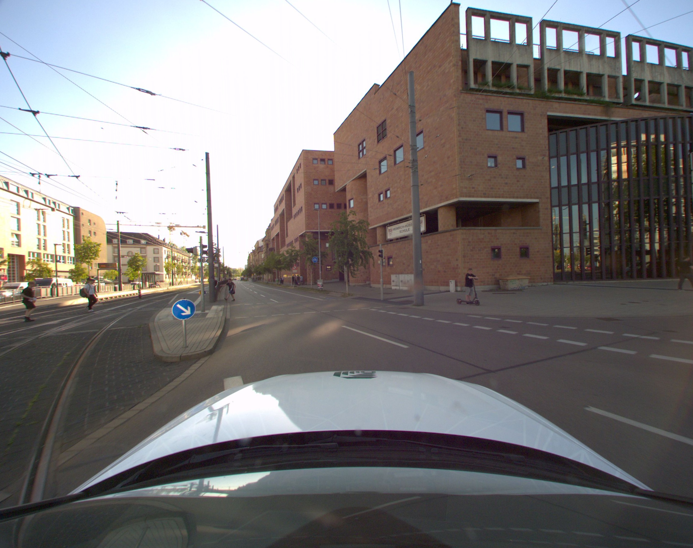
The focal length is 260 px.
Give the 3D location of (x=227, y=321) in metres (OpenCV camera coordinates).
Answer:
(-4.75, 1.87, 9.95)

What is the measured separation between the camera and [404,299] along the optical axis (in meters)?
17.0

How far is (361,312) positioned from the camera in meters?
12.0

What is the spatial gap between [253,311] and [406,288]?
45.4 ft

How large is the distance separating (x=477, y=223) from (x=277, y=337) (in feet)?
77.0

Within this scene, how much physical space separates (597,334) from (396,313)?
6384mm

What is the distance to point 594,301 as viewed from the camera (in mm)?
11682

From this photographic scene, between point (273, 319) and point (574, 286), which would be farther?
point (574, 286)

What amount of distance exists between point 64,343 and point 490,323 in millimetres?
12579

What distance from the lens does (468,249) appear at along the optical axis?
18.3m

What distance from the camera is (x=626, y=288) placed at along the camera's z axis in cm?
1543

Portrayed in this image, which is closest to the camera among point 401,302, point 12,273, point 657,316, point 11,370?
point 11,370

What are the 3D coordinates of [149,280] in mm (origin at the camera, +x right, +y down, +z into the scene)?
(-37147, 1389, 47627)

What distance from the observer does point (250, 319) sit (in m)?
10.5

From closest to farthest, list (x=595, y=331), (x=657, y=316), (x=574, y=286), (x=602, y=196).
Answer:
1. (x=595, y=331)
2. (x=657, y=316)
3. (x=574, y=286)
4. (x=602, y=196)

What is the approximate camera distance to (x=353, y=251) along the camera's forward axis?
1990 cm

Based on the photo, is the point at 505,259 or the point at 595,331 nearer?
the point at 595,331

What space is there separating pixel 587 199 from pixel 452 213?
10.0 metres

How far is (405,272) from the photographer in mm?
23535

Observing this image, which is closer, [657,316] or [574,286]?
[657,316]

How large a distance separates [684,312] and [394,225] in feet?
61.8

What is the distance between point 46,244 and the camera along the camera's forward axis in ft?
169

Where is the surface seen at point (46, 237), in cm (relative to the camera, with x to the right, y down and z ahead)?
(-6061, -679, 5153)
